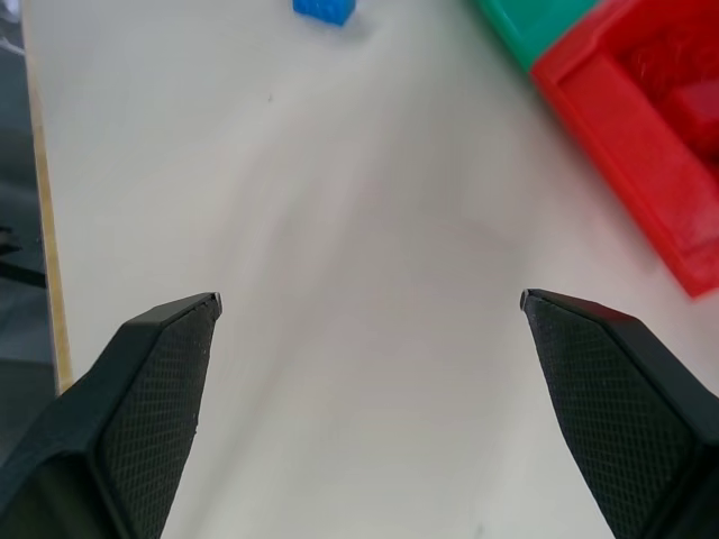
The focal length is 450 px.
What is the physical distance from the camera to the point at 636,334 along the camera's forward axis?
72mm

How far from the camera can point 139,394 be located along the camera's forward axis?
0.06 m

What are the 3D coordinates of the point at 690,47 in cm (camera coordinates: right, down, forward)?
(14.5, -9.5, 18.9)

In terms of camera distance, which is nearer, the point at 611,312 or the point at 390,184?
the point at 611,312

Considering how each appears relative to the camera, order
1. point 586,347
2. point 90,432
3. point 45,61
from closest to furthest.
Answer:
1. point 90,432
2. point 586,347
3. point 45,61

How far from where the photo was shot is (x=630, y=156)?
0.18 meters

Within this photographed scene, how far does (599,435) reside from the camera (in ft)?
0.24

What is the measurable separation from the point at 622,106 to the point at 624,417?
159 mm

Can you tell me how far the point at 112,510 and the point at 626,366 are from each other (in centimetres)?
7.5

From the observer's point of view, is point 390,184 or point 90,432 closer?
point 90,432

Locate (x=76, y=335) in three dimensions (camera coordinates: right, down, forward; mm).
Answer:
(-116, 28, 184)

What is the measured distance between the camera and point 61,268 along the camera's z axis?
0.20 metres

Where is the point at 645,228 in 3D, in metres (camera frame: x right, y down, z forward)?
(0.118, -0.016, 0.178)

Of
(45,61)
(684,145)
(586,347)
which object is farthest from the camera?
(45,61)

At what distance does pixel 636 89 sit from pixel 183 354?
0.20 metres

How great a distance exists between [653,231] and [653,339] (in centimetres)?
12.8

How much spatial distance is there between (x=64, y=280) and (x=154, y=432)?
0.528ft

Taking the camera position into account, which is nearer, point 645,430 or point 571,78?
point 645,430

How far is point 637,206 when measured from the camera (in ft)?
0.58

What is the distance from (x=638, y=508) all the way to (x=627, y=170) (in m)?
0.15

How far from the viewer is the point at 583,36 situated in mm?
189

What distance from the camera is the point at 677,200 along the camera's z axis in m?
0.17

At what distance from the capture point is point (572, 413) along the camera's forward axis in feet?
0.27
